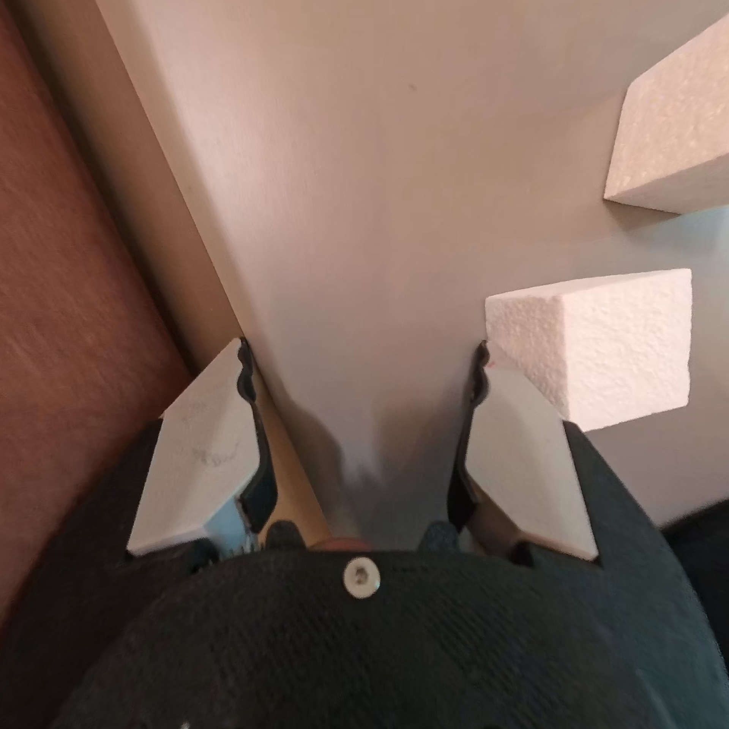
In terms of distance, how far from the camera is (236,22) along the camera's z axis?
11.2 cm

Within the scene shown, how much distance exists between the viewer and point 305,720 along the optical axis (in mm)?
37

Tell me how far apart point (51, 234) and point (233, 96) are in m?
0.080

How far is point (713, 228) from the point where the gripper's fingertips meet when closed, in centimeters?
18.8

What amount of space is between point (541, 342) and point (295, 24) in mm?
150

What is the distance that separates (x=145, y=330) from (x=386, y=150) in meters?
0.123

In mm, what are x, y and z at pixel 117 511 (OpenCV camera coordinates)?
(-51, 30, 63)

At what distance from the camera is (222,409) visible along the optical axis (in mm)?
89

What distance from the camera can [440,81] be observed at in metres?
0.125

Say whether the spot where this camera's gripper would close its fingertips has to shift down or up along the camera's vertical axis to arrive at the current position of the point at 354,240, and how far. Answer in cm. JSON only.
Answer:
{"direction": "up", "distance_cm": 3.8}

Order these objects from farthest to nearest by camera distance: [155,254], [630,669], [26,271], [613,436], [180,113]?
[613,436], [155,254], [180,113], [26,271], [630,669]

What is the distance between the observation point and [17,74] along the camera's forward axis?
10.3cm

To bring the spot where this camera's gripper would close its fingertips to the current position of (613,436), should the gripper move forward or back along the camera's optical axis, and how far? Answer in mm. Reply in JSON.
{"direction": "forward", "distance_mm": 19}

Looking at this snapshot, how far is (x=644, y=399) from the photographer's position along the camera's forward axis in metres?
0.109

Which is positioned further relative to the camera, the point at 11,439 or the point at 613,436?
the point at 613,436

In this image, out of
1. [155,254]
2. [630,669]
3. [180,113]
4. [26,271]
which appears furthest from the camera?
[155,254]

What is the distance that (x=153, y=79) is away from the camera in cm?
11.1

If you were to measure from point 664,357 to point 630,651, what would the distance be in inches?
3.96

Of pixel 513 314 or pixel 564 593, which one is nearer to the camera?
pixel 564 593

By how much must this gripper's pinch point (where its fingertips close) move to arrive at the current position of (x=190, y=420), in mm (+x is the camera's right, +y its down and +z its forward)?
(-48, 31, -67)

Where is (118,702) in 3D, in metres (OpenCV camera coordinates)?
(-0.031, 0.042, 0.038)

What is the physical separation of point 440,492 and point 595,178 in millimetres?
169

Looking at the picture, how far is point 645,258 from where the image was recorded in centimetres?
15.4

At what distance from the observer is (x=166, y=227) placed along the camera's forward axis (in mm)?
144

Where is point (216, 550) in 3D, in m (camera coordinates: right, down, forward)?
(-0.030, 0.038, 0.063)

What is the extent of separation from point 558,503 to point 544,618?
0.026 meters
